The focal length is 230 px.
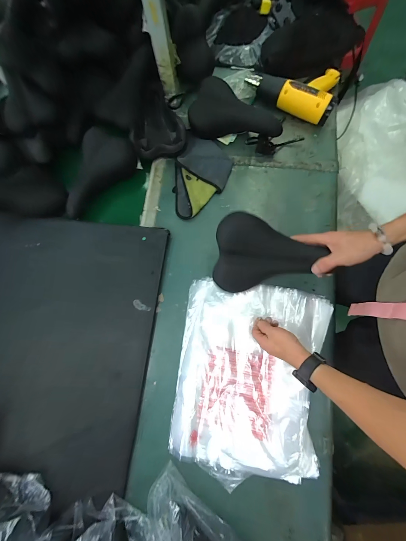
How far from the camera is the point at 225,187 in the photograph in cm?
65.1

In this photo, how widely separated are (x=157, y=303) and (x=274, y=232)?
0.34m

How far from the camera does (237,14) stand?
0.77 metres

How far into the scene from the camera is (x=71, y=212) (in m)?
0.69

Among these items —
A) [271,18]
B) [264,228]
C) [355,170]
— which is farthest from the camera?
[355,170]

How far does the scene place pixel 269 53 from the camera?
2.285ft

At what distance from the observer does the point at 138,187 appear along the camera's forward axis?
2.386 feet

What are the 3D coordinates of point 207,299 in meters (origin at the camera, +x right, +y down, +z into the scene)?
(0.011, 0.074, 0.591)

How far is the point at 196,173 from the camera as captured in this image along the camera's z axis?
25.58 inches

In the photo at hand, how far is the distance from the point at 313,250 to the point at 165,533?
66.1cm

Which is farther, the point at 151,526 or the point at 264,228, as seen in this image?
the point at 151,526

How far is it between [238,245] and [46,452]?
0.64m

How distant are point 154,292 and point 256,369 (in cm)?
31.8

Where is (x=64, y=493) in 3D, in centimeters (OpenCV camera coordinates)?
(-30.9, 49.8, 51.6)

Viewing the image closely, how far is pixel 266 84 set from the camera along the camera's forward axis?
677 millimetres

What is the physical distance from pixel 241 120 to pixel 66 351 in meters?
0.76

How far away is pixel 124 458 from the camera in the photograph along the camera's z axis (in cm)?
53.5

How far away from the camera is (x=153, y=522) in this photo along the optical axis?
19.72 inches

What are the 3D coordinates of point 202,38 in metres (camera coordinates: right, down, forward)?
(-0.001, -0.653, 0.649)

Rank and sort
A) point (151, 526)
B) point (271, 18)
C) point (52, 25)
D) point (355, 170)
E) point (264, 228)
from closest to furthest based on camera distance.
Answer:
1. point (264, 228)
2. point (151, 526)
3. point (52, 25)
4. point (271, 18)
5. point (355, 170)

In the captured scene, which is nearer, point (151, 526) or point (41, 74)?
point (151, 526)

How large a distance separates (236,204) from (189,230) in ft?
0.49

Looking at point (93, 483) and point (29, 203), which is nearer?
point (93, 483)
